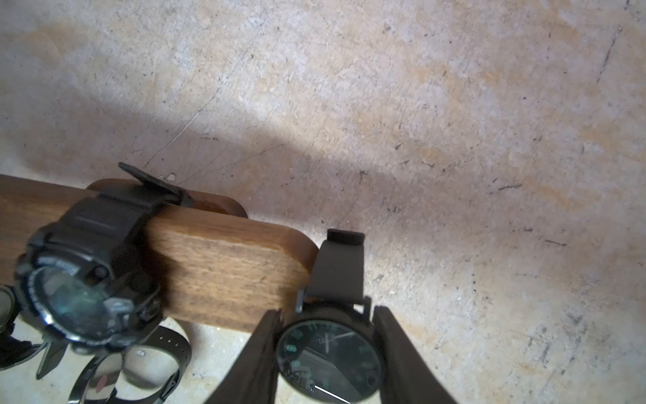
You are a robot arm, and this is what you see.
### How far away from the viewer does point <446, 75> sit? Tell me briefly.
The z-distance from the camera to point <446, 75> is 7.0 inches.

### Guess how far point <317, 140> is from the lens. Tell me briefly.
The estimated depth of point <317, 140> from the camera is 7.2 inches.

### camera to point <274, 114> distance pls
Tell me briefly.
Looking through the camera, point <274, 114> is about 7.2 inches away.

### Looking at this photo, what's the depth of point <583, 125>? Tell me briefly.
The estimated depth of point <583, 125> from the camera is 6.9 inches.

